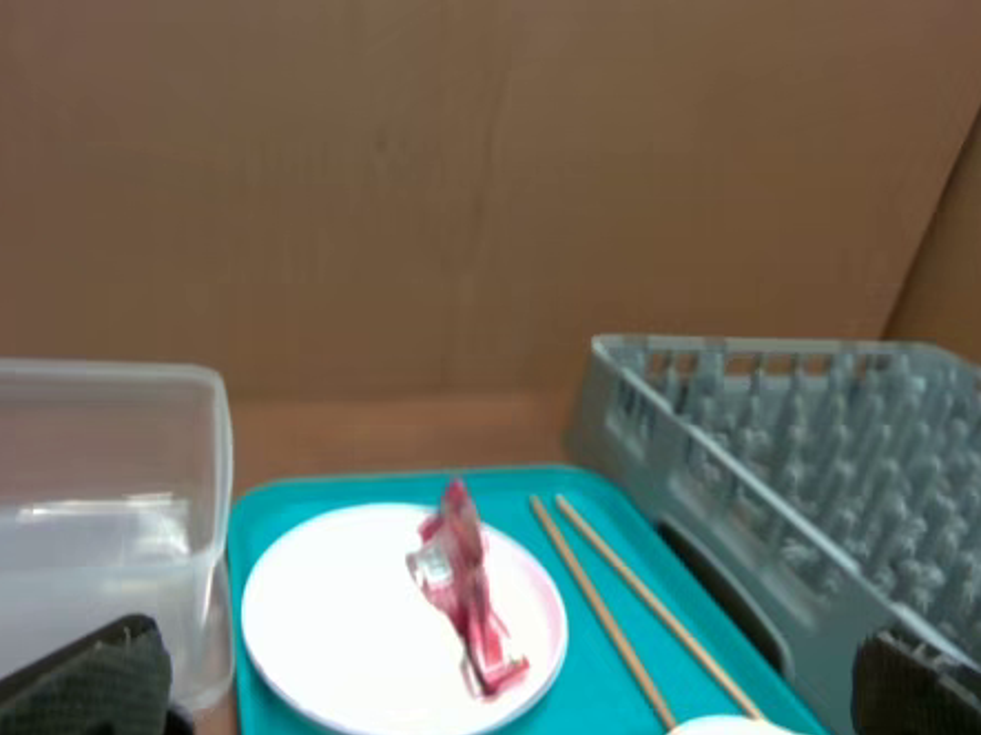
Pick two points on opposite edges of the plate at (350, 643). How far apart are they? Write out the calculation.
Physical size: about 18.3 cm
Edges: (242, 626), (565, 626)
Apparent size = 565 - 242 = 323 px
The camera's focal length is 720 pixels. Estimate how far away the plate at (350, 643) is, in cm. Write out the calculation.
Distance = focal length * physical size / apparent size = 720 * 18.3 / 323 = 40.8 cm
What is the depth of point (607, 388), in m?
0.623
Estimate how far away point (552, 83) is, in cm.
63.1
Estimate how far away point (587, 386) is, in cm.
65.1
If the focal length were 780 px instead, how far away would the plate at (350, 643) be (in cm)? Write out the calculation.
Distance = focal length * physical size / apparent size = 780 * 18.3 / 323 = 44.2 cm
